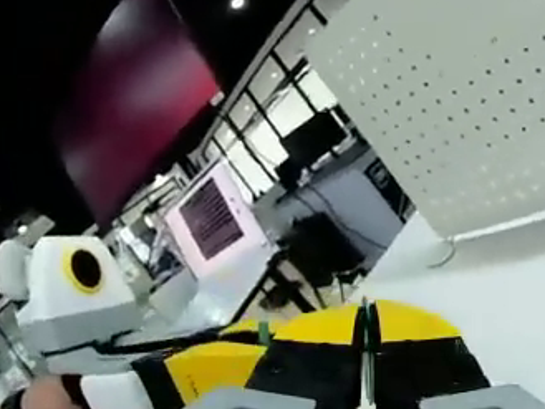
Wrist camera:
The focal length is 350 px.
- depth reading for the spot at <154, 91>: 0.674 m
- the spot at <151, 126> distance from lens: 0.709 m
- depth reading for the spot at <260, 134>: 5.541 m
